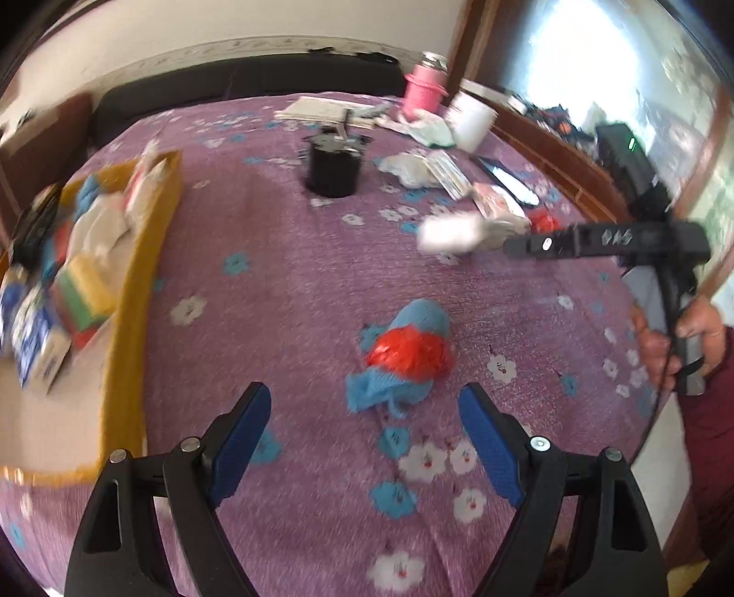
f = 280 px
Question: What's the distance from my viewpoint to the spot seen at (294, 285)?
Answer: 0.191 metres.

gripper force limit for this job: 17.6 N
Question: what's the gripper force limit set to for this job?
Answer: the gripper force limit is 17.6 N.

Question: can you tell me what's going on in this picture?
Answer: a gripper's two fingers reach over a purple flowered tablecloth with a soft blue and red item in the middle, a yellow-edged bin of stuff on the left, assorted items at the back, and a person's hand holding a black device on the right.

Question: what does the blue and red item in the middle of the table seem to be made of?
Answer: soft fabric, maybe knitted

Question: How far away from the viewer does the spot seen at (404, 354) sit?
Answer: 0.137 metres.

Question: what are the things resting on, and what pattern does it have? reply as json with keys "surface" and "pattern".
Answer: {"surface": "table with a purple cloth", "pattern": "white and blue flowers"}

